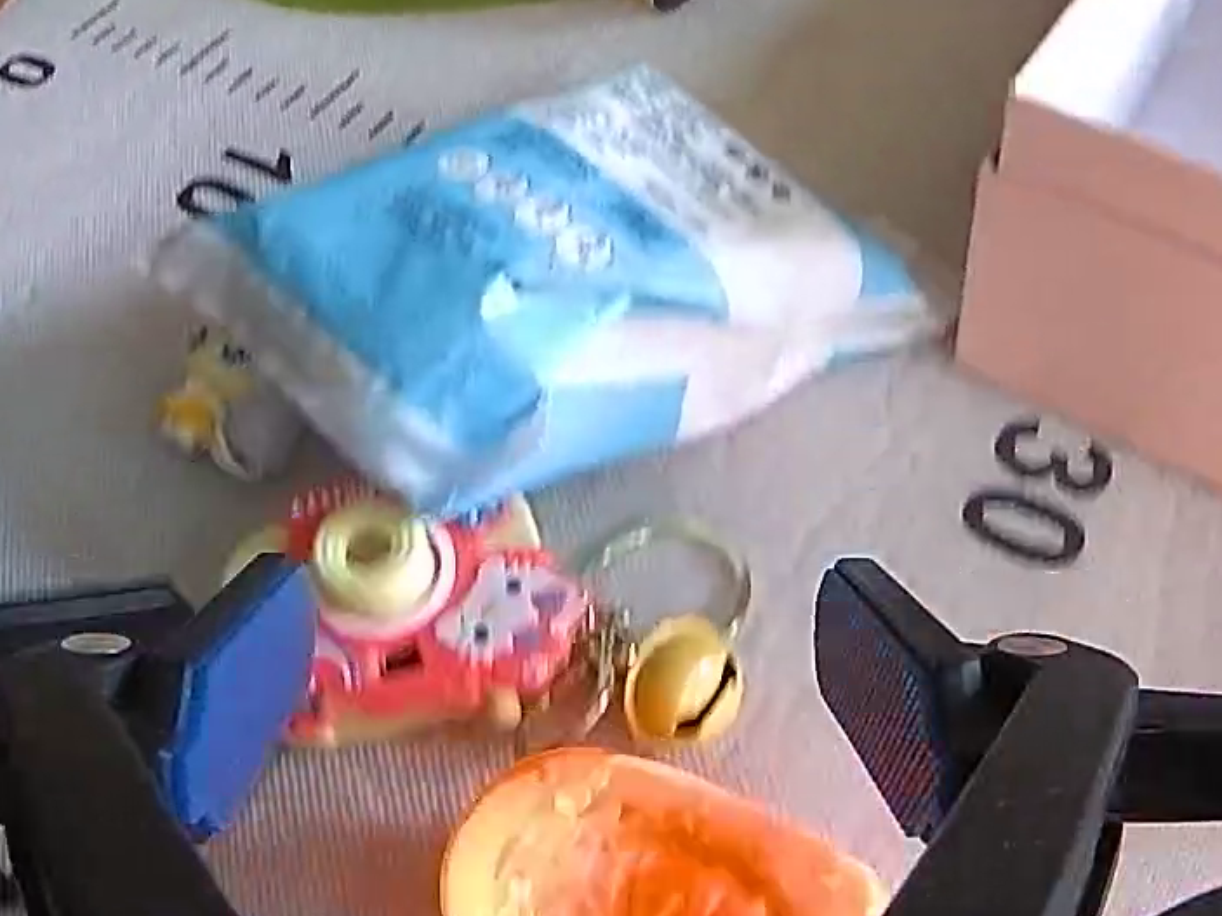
Suppose the image is rotated 180 degrees. Which of the blue plastic packet at <544, 266> or the gold bell would end up nearer the bottom edge?
A: the blue plastic packet B: the gold bell
Answer: A: the blue plastic packet
From a fixed spot the same distance from both, which of the gold bell or the blue plastic packet at <544, 266> would need more zoom to fill the frame?
A: the gold bell B: the blue plastic packet
Answer: A: the gold bell
